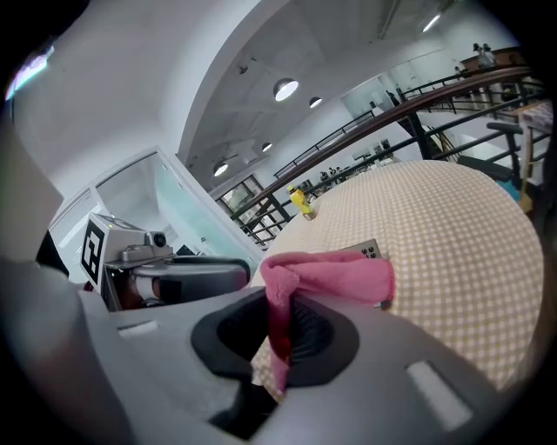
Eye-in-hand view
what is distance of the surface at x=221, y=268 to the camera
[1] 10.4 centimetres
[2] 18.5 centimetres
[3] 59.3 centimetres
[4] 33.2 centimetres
[1]
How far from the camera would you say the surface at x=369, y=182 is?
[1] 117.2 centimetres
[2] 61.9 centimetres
[2]
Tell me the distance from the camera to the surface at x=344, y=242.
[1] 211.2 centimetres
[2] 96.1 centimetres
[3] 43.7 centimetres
[3]
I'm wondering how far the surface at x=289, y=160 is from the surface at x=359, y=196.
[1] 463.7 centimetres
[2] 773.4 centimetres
[2]
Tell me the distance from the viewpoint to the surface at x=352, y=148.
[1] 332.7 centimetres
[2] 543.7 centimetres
[2]
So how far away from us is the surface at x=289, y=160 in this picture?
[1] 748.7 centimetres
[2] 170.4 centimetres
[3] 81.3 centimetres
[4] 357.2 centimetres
[1]
